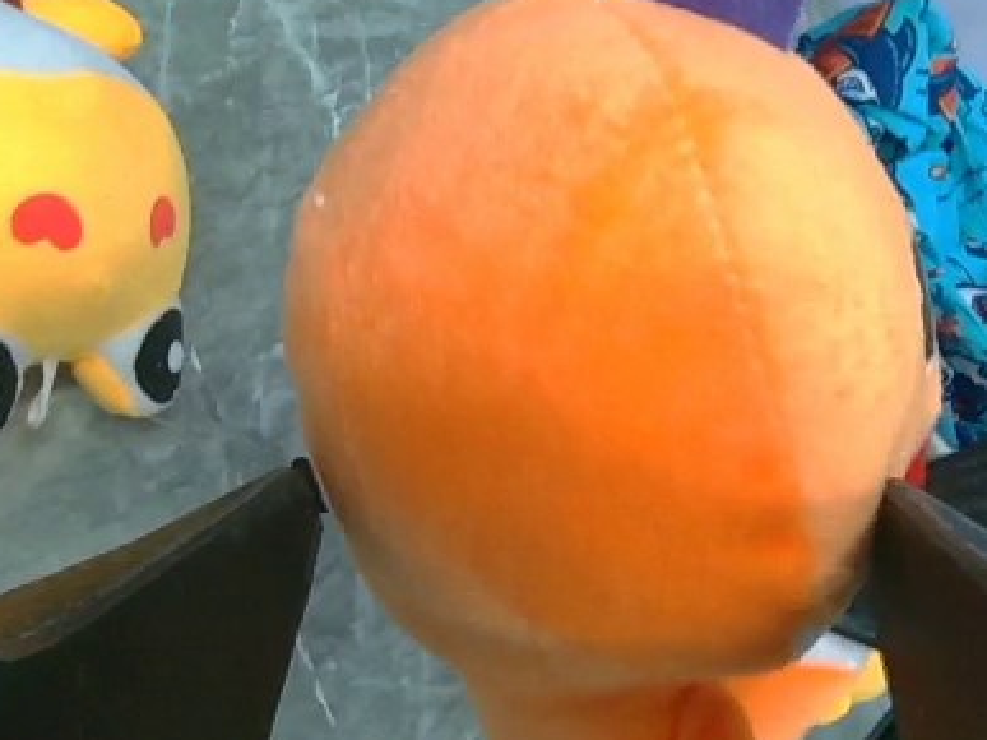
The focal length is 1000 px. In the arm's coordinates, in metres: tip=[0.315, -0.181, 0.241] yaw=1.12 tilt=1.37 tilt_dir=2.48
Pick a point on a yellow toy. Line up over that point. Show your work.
Yellow toy: pixel (3, 177)
Going straight down, the gripper lands at: (586, 495)
Error right in the image ≈ -0.064 m
Error up in the image ≈ 0.089 m
Image right, in the arm's axes = (cos(yaw), sin(yaw)) = (cos(1.12), sin(1.12)) = (0.436, 0.900)
Image up, in the arm's axes = (-sin(yaw), cos(yaw)) = (-0.900, 0.436)
Move = error right · image right + error up · image up = -0.064 · (0.436, 0.900) + 0.089 · (-0.900, 0.436) = (-0.108, -0.019) m
New position = tip + move = (0.315, -0.181) + (-0.108, -0.019) = (0.207, -0.200) m
Distance to move = √((-0.108)² + (-0.019)²) = 0.110 m
Lined up before moving (within 0.02 m)? 0.110 ≥ 0.02, so no
